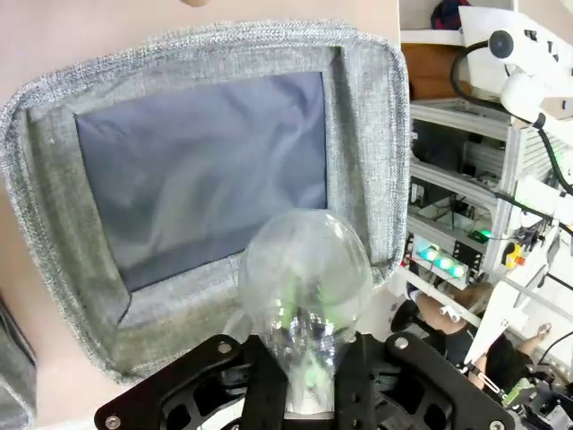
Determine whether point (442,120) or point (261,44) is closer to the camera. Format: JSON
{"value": "point (261,44)"}
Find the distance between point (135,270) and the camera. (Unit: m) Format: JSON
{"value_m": 0.255}
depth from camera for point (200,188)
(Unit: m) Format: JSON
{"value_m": 0.257}
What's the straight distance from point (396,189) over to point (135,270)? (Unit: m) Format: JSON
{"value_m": 0.240}
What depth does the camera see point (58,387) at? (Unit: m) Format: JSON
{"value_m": 0.254}
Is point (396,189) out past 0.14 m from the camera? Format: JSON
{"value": true}
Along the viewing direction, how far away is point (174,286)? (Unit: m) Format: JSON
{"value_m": 0.278}
